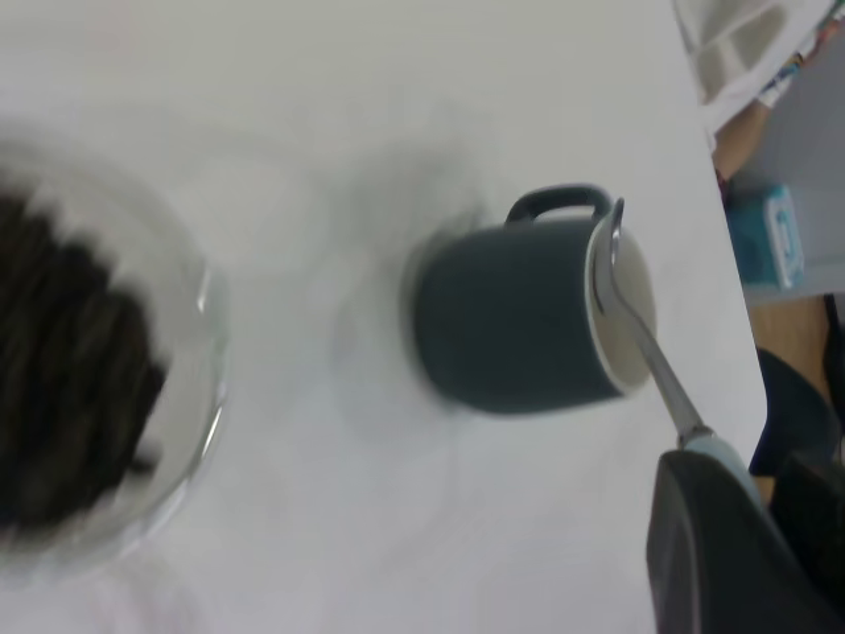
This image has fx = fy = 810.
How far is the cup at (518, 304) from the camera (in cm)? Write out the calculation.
True span: about 8.4 cm
Endpoints: (502, 226), (542, 411)
Span in pixels = sqrt((542 - 502)^2 + (411 - 226)^2) = 189 px
Distance from the camera = focal length * true span / span in pixels = 810 * 8.4 / 189 = 36.0 cm
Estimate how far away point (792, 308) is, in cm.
395.5
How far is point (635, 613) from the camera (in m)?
0.54
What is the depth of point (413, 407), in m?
0.36
